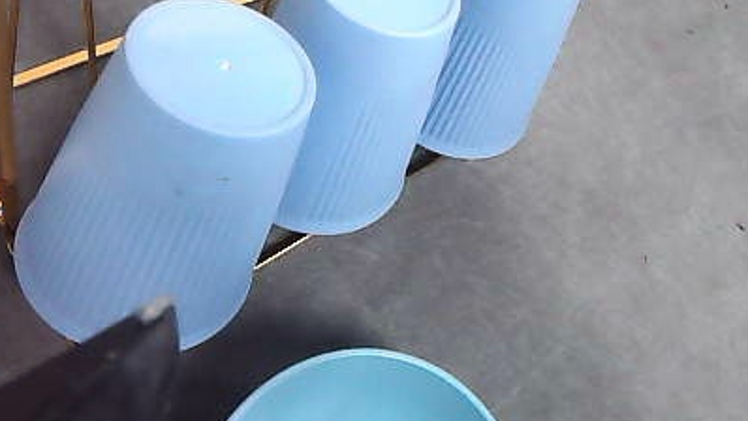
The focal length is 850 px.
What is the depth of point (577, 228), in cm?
46.9
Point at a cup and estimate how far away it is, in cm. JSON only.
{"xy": [155, 205], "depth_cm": 25.6}
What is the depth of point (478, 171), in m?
0.461
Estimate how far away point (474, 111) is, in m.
0.382
